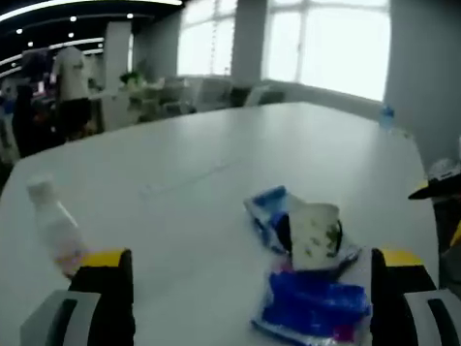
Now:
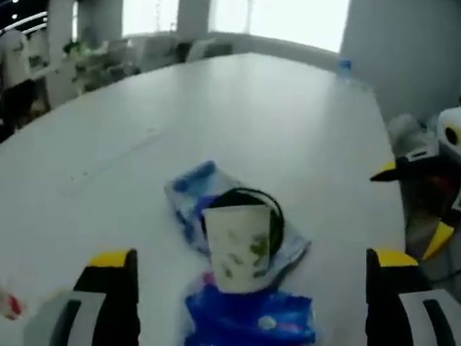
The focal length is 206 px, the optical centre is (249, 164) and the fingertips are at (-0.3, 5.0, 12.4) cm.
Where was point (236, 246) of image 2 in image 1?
[316, 232]
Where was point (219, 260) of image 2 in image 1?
[302, 243]
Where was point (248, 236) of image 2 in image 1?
[325, 225]
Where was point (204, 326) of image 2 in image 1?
[280, 300]
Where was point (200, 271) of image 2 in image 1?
[276, 262]
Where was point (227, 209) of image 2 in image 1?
[309, 206]
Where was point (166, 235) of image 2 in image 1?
[245, 238]
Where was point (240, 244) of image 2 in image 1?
[319, 230]
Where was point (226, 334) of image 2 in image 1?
[297, 308]
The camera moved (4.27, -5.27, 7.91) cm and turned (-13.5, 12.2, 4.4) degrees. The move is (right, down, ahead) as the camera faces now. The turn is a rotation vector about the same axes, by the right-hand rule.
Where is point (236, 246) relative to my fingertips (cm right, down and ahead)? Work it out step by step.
Match in image 1: (316, 232)
Lens distortion: small
Corrected for the turn = (316, 232) rotated by (13.5, -12.2, -4.4) degrees = (271, 176)
Disparity in y = 176 - 246 = -70 px
Pixels from centre = 176 - 164 = 12 px
Depth = (focal length * move down - pixels from centre * move ahead) / disparity = (206 * (-5.27) - 12 * 7.91) / (-70) = (-1085.62 - 94.92) / (-70) = -1180.54 / (-70) = 16.9 cm
Right of the camera: about -1.1 cm
Down from the camera: about 7.1 cm
Offset = (right, down, depth) - fingertips = (-1.1, 7.1, 16.9) - (-0.3, 5.0, 12.4) = (-0.8, 2.1, 4.5) cm
Would closing now pinch that exact spot? no
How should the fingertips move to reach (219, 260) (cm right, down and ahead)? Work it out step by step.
Match in image 1: (302, 243)
Lens distortion: small
Corrected for the turn = (302, 243) rotated by (13.5, -12.2, -4.4) degrees = (259, 187)
Disparity in y = 187 - 260 = -73 px
Pixels from centre = 187 - 164 = 23 px
Depth = (focal length * move down - pixels from centre * move ahead) / disparity = (206 * (-5.27) - 23 * 7.91) / (-73) = (-1085.62 - 181.93) / (-73) = -1267.55 / (-73) = 17.4 cm
Right of the camera: about -2.8 cm
Down from the camera: about 8.8 cm
Offset = (right, down, depth) - fingertips = (-2.8, 8.8, 17.4) - (-0.3, 5.0, 12.4) = (-2.5, 3.8, 5.0) cm
Would closing now pinch that exact spot? no
